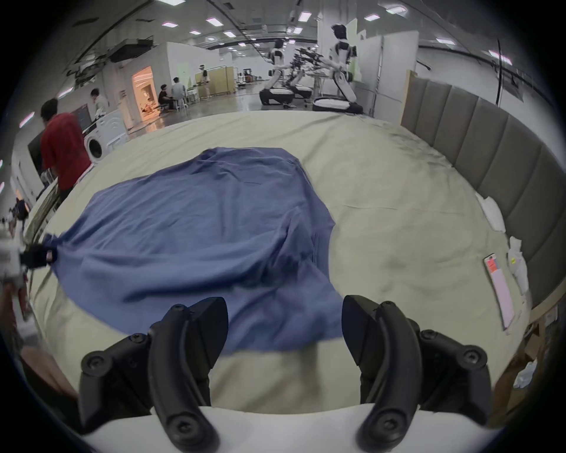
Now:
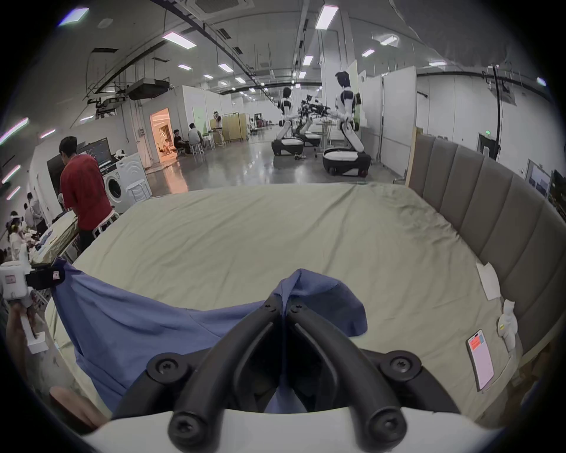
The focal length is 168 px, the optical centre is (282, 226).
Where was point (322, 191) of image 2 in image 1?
[307, 114]
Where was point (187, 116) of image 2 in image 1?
[170, 72]
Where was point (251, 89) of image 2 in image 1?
[241, 44]
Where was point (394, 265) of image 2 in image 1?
[387, 166]
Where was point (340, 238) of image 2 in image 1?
[325, 140]
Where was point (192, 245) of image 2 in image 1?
[162, 155]
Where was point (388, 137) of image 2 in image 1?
[383, 93]
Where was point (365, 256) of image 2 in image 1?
[352, 154]
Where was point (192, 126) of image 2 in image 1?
[176, 80]
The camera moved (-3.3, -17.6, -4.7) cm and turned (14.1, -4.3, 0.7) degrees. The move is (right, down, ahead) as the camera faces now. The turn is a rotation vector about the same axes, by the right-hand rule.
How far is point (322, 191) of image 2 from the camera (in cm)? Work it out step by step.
Match in image 1: (307, 114)
Lens distortion: too large to triangulate
Depth by eye ≈ 82.6 cm
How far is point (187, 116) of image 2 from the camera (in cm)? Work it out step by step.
Match in image 1: (170, 72)
Lens distortion: too large to triangulate
Depth by eye ≈ 509.5 cm
